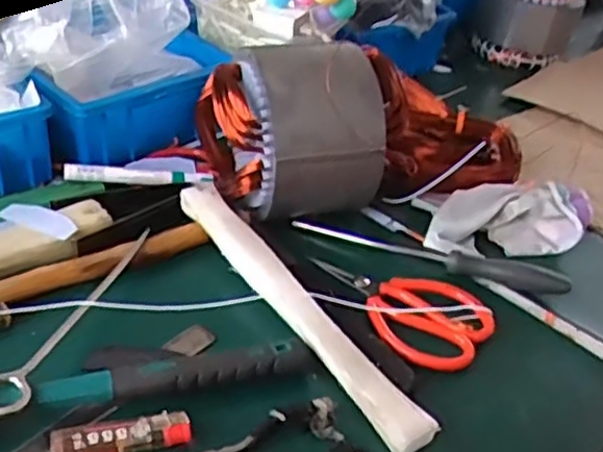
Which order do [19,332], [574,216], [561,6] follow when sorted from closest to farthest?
1. [19,332]
2. [574,216]
3. [561,6]

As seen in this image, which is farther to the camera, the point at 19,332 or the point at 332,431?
the point at 19,332

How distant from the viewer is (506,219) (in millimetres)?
674

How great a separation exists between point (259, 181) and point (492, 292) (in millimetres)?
222

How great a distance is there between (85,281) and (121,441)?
160 millimetres

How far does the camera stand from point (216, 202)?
62.1 cm

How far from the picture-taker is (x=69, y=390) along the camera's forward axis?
18.30 inches

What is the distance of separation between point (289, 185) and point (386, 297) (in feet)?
0.416

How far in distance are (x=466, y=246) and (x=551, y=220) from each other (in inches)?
3.41

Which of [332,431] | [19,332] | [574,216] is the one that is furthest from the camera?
[574,216]

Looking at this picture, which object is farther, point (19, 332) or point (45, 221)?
point (45, 221)

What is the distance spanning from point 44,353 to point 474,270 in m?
0.366

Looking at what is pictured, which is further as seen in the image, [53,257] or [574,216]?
[574,216]

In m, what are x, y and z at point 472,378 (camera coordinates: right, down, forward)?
(0.128, 0.115, 0.538)

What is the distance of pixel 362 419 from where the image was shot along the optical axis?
486 mm

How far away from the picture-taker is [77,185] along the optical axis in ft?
2.191

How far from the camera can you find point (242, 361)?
0.499 metres

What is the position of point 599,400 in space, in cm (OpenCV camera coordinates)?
(22.4, 13.1, 54.0)

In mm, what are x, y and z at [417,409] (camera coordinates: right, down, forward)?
(79, 125, 487)

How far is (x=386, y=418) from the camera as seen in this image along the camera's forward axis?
0.479m

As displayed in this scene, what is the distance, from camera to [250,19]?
78.5cm

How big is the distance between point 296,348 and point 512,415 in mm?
161

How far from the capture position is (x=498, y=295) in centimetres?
61.7
